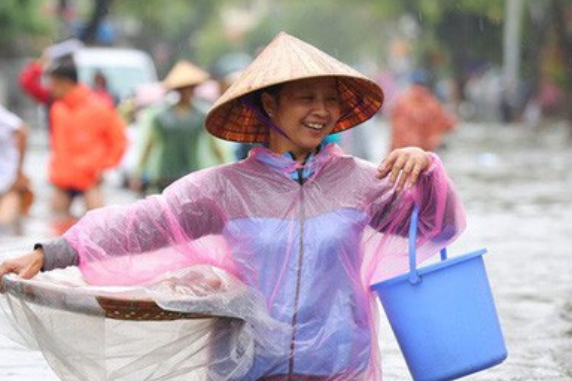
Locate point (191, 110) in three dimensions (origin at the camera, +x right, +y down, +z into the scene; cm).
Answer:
(-75, -63, 1612)

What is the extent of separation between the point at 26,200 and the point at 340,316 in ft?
35.7

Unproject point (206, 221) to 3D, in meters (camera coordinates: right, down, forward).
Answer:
(-0.23, 0.09, 5.93)

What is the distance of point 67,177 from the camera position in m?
15.8

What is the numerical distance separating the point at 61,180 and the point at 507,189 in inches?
308

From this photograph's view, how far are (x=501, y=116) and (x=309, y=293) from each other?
6098cm

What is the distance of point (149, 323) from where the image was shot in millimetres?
5935

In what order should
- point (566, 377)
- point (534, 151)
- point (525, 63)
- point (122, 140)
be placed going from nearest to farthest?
1. point (566, 377)
2. point (122, 140)
3. point (534, 151)
4. point (525, 63)

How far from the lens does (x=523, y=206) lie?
19484mm

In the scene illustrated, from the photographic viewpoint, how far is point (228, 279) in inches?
232

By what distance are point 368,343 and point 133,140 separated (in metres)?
17.0

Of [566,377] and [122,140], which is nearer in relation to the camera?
[566,377]

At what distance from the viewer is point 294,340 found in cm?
584

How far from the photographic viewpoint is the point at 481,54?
7719 centimetres

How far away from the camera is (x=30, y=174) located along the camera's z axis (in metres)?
25.7

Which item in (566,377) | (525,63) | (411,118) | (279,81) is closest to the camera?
(279,81)

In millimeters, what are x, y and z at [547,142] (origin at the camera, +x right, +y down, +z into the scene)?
(5442, -1008, 42345)

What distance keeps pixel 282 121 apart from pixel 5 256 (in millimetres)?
934

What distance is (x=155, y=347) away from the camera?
5.96m

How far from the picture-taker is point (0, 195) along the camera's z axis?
53.1 ft

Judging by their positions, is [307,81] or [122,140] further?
[122,140]

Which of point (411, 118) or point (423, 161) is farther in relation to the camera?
point (411, 118)

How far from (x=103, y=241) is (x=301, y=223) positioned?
576 millimetres
